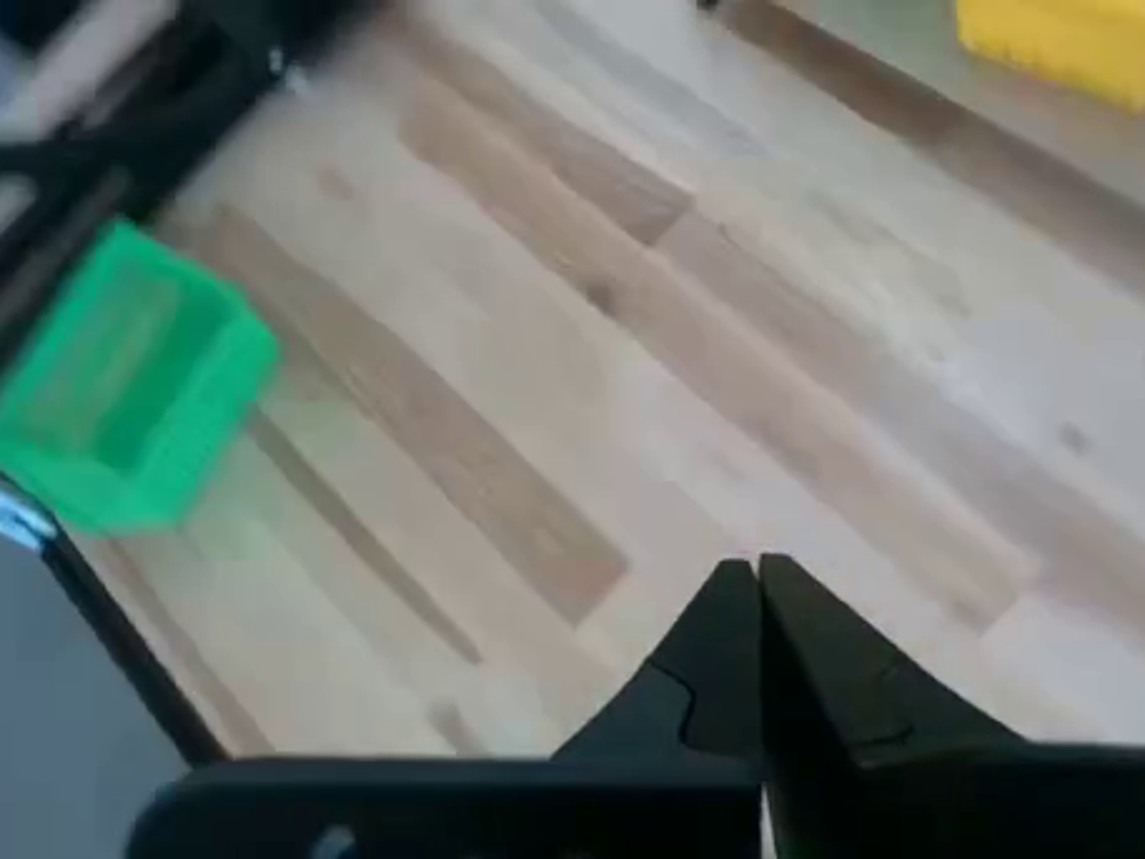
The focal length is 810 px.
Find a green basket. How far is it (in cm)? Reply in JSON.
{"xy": [108, 424], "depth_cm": 50.6}
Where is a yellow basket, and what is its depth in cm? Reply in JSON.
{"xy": [1116, 48], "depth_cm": 33.3}
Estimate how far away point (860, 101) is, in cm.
44.4
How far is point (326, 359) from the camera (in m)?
0.487
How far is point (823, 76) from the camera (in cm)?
45.2
